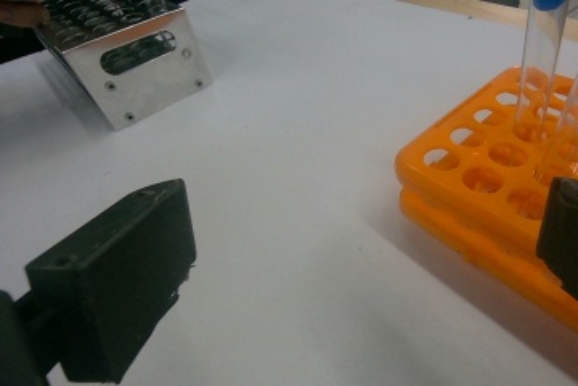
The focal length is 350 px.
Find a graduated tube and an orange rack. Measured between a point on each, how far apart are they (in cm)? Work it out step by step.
Graduated tube: pixel (541, 37), depth ≈ 14.7 cm
Orange rack: pixel (474, 197), depth ≈ 15.3 cm
Gap across the image ≈ 7.3 cm
Depth gap = 15.3 − 14.7 = 0.6 cm
Straight-line distance = √(gap across the image² + depth gap²) = √(7.3² + 0.6²) = 7.3 cm
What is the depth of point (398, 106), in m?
0.288
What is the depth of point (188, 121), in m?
0.309
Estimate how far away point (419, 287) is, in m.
0.179
